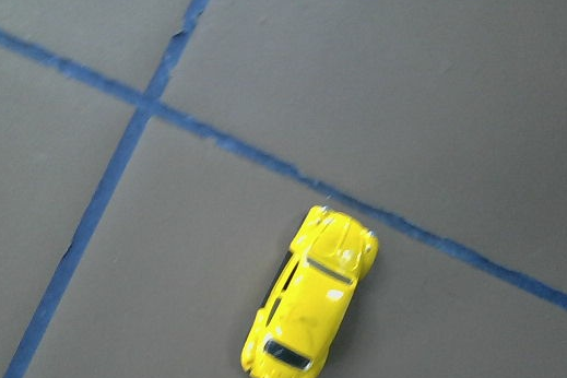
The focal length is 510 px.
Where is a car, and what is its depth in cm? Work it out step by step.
Position in the image: (332, 251)
Edges: (272, 284), (342, 317)
Apparent size = √((342 − 272)² + (317 − 284)²) = 77 px
Actual size ≈ 4.5 cm
Depth = focal length × actual size ÷ apparent size = 510 × 4.5 ÷ 77 = 29.8 cm
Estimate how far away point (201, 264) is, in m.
0.31
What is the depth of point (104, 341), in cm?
29.5
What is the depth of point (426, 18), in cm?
34.0
